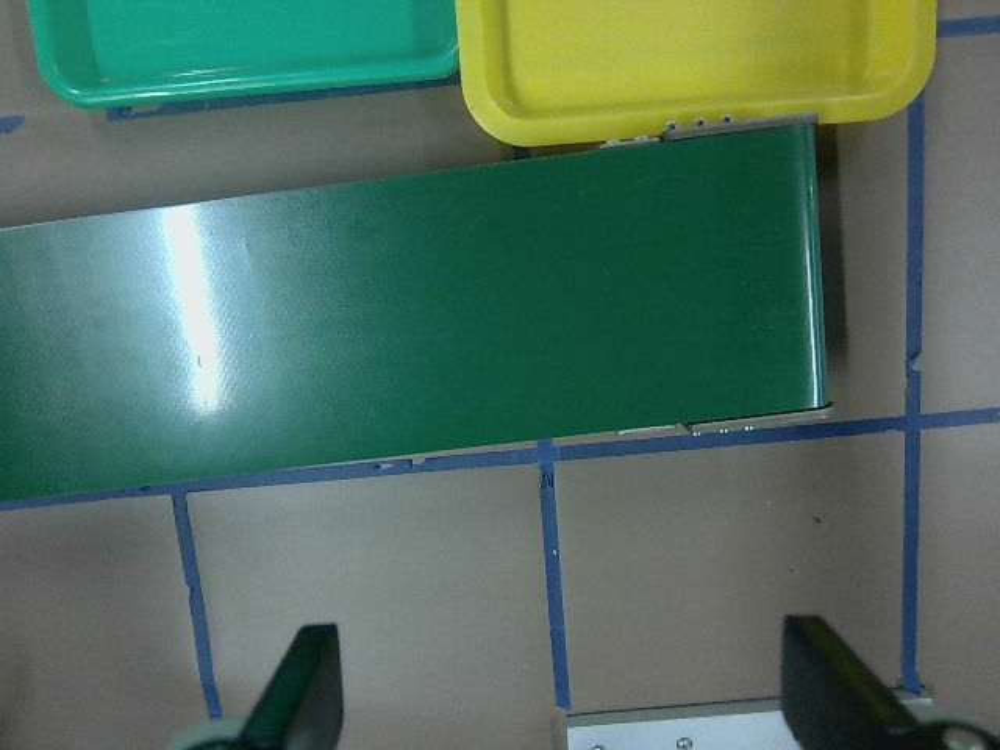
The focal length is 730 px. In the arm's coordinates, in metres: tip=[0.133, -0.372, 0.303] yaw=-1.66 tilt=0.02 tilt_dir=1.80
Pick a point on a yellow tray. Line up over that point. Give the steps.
Yellow tray: at (557, 71)
Going straight down, the gripper lands at: (532, 428)
Gap right in the image: about 0.020 m
Gap up in the image: about 0.206 m
Image right, in the arm's axes = (cos(yaw), sin(yaw)) = (cos(-1.66), sin(-1.66)) = (-0.089, -0.996)
Image up, in the arm's axes = (-sin(yaw), cos(yaw)) = (0.996, -0.089)
Move = gap right * image right + gap up * image up = 0.020 * (-0.089, -0.996) + 0.206 * (0.996, -0.089) = (0.203, -0.038) m
Target = tip + move = (0.133, -0.372) + (0.203, -0.038) = (0.336, -0.410) m
Length of the move = sqrt(0.203^2 + (-0.038)^2) = 0.207 m
Already lined up (within 0.02 m)? 0.207 >= 0.02, so no
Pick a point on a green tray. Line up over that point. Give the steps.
Green tray: at (110, 53)
Going straight down, the gripper lands at: (532, 428)
Gap right in the image: about -0.248 m
Gap up in the image: about 0.223 m
Image right, in the arm's axes = (cos(yaw), sin(yaw)) = (cos(-1.66), sin(-1.66)) = (-0.089, -0.996)
Image up, in the arm's axes = (-sin(yaw), cos(yaw)) = (0.996, -0.089)
Move = gap right * image right + gap up * image up = -0.248 * (-0.089, -0.996) + 0.223 * (0.996, -0.089) = (0.244, 0.227) m
Target = tip + move = (0.133, -0.372) + (0.244, 0.227) = (0.377, -0.145) m
Length of the move = sqrt(0.244^2 + 0.227^2) = 0.333 m
Already lined up (within 0.02 m)? 0.333 >= 0.02, so no
